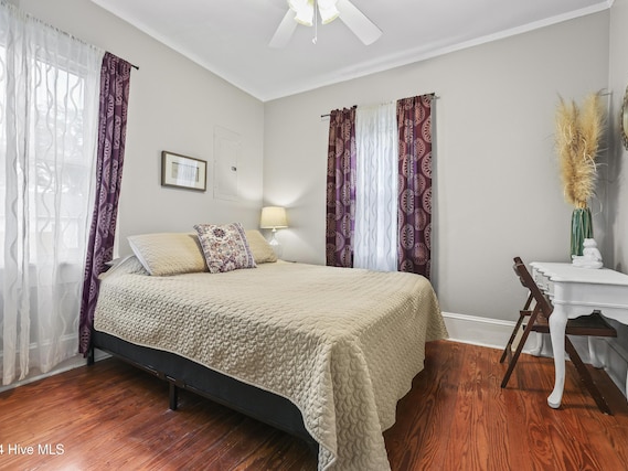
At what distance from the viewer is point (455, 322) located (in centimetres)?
276

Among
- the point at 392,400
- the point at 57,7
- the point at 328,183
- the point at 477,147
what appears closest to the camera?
the point at 392,400

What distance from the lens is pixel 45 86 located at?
6.47ft

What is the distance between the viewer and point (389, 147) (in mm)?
3067

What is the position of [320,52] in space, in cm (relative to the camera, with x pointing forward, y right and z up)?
(294, 6, 178)

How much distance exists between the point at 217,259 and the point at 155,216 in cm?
79

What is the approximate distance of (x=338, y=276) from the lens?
2.36m

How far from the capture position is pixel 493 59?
2.63 metres

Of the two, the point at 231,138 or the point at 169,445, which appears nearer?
the point at 169,445

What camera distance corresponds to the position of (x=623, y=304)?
5.14ft

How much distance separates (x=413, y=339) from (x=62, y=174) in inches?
98.5

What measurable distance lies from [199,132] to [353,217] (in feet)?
6.00

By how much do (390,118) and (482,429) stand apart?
2662 millimetres

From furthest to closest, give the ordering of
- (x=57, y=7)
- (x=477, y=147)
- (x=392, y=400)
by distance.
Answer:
1. (x=477, y=147)
2. (x=57, y=7)
3. (x=392, y=400)

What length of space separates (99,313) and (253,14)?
2532 mm

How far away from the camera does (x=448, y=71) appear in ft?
9.23

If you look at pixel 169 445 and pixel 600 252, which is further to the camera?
pixel 600 252

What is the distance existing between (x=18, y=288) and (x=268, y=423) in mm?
1769

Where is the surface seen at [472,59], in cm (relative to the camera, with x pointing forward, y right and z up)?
(271, 143, 159)

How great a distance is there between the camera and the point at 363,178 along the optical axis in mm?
3202

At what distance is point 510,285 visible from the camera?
101 inches

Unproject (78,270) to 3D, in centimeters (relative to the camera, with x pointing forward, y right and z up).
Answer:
(219, -169, -25)

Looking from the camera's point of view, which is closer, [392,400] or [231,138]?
[392,400]
